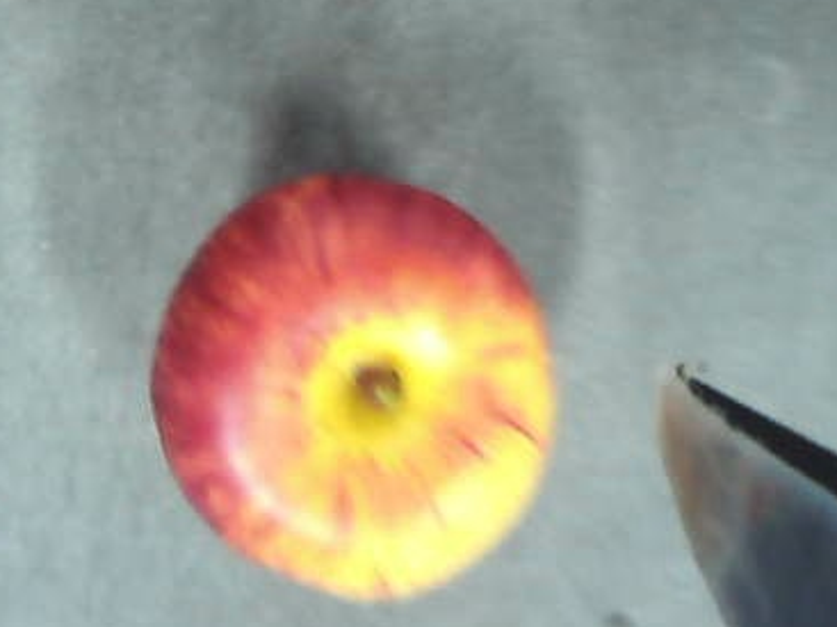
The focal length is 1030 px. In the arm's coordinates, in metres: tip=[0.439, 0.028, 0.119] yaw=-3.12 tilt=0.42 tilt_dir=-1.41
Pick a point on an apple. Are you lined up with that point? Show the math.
Apple: at (359, 381)
Spot straight below the gripper: (329, 365)
Gap right in the picture ≈ 0.005 m
Gap up in the picture ≈ -0.002 m
Picture right, in the arm's axes = (cos(yaw), sin(yaw)) = (cos(-3.12), sin(-3.12)) = (-1.000, -0.022)
Picture up, in the arm's axes = (-sin(yaw), cos(yaw)) = (0.022, -1.000)
Move = gap right × picture right + gap up × picture up = 0.005 × (-1.000, -0.022) + (-0.002) × (0.022, -1.000) = (-0.005, 0.002) m
Target = tip + move = (0.439, 0.028) + (-0.005, 0.002) = (0.434, 0.030) m
Distance to move = √((-0.005)² + 0.002²) = 0.005 m
Lined up (within 0.02 m)? 0.005 < 0.02, so yes
